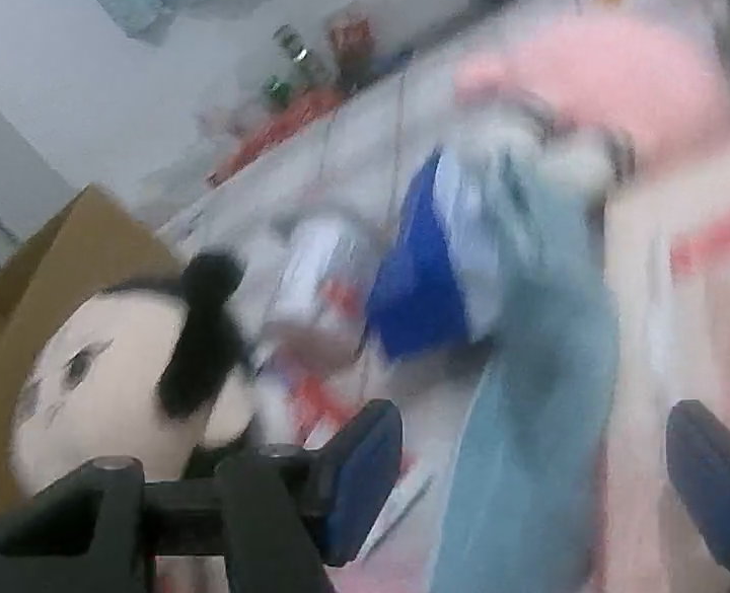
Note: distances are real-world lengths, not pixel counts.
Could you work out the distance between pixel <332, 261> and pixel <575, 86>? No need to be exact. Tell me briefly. Roughly 16 cm in a straight line.
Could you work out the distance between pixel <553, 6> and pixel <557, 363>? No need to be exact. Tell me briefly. Roughly 36 cm in a straight line.
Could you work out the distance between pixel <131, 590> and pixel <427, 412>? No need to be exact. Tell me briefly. Roughly 27 cm in a straight line.
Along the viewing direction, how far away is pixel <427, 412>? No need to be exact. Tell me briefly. It's 33 cm away.
